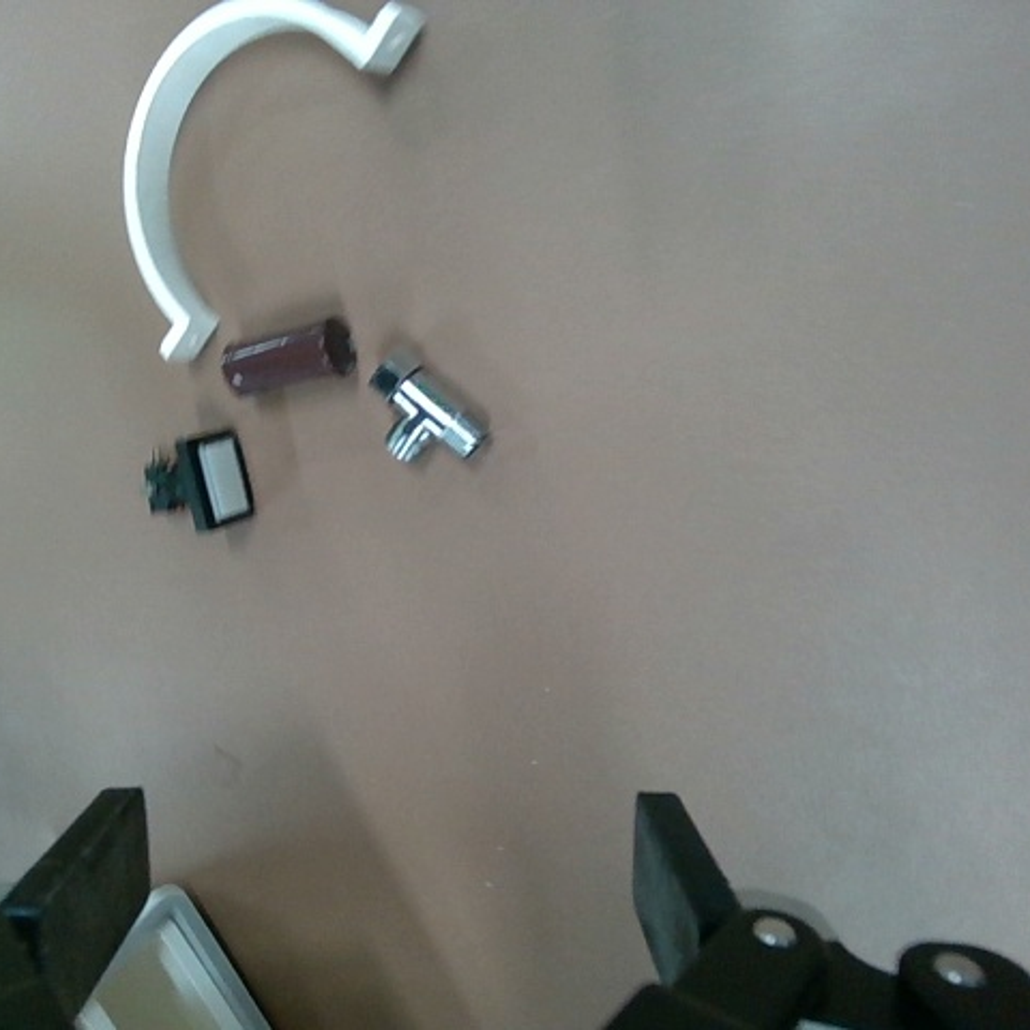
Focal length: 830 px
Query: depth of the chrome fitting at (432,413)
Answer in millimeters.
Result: It's 381 millimeters away.
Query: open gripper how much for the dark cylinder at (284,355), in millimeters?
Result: Just about 26 millimeters.
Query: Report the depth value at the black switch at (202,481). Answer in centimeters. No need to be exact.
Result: I'd say 43 centimeters.
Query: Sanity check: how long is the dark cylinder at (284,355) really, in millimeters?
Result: Roughly 66 millimeters at its longest.
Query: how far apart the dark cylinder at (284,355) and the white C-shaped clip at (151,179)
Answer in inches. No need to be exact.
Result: Around 5 inches, point to point.
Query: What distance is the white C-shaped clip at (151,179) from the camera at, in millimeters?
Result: Roughly 419 millimeters.
